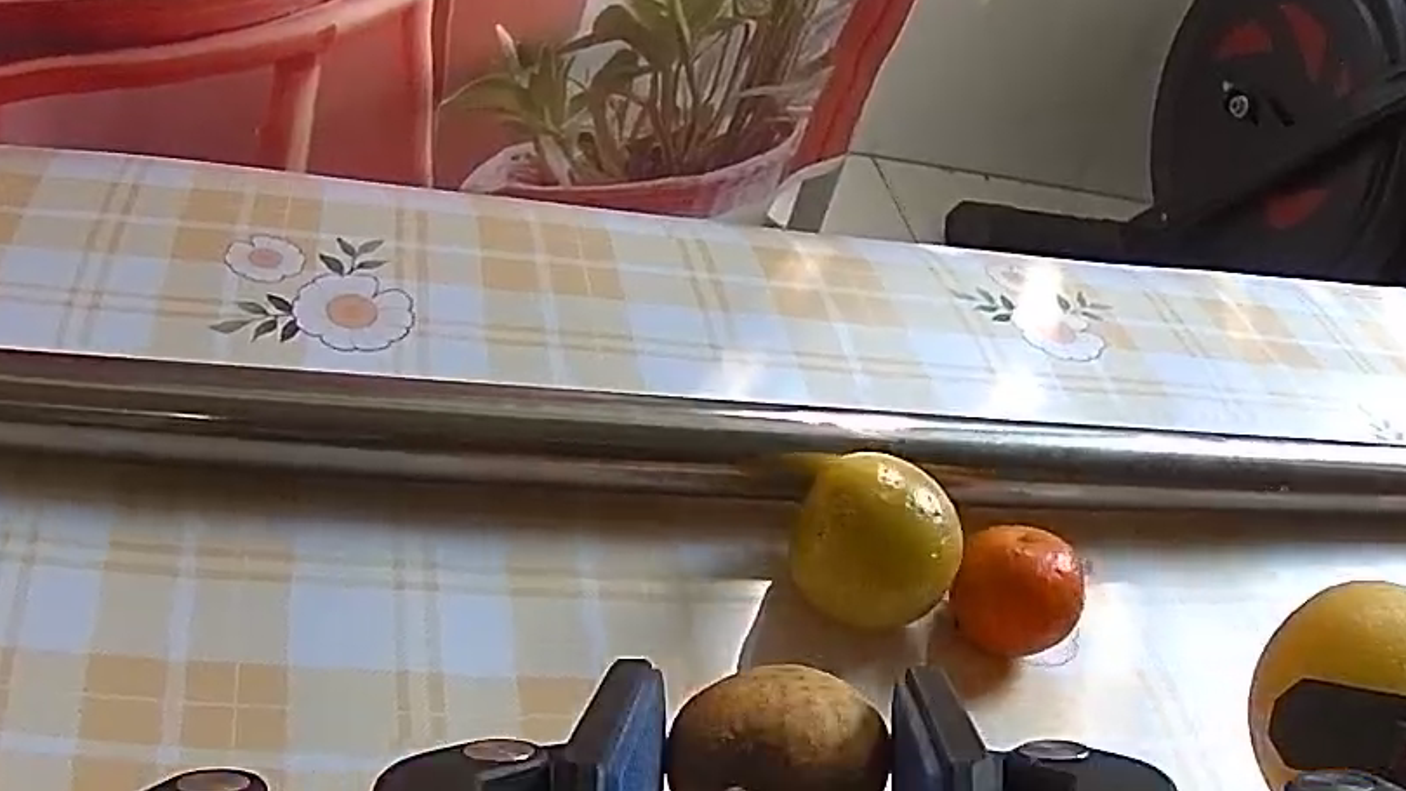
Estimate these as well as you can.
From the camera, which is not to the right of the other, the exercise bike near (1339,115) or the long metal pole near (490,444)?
the long metal pole
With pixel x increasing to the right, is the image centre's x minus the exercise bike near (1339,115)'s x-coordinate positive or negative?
negative
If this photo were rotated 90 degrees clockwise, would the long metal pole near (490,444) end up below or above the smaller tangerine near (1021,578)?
above
